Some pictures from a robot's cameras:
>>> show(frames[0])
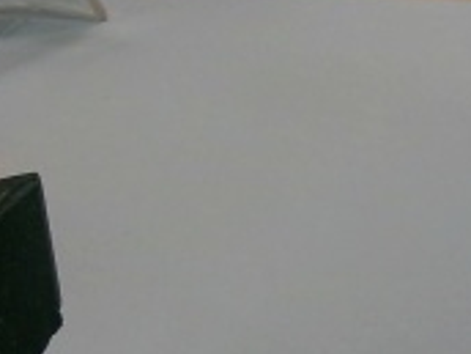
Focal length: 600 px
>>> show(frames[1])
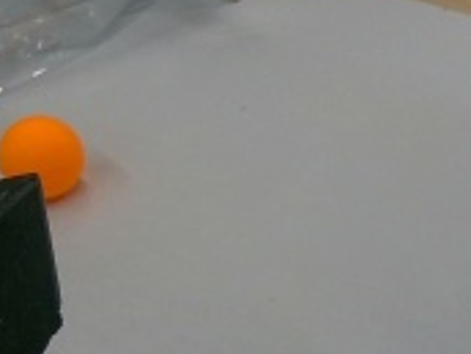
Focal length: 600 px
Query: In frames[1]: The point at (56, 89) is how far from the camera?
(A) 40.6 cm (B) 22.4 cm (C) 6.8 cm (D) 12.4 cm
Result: A
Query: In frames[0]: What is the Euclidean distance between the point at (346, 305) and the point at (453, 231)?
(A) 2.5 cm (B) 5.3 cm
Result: B
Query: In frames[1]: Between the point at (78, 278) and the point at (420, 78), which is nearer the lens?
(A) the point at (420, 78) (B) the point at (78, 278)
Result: B
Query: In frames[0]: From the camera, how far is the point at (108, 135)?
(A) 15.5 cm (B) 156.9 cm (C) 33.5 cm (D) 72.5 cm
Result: C
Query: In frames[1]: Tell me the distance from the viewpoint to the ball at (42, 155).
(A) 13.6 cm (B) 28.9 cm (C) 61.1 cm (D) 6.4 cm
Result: B
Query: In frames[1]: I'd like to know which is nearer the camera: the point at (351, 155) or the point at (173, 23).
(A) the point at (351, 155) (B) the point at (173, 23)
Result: A
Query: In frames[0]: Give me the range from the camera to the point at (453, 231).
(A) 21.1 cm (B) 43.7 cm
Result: A
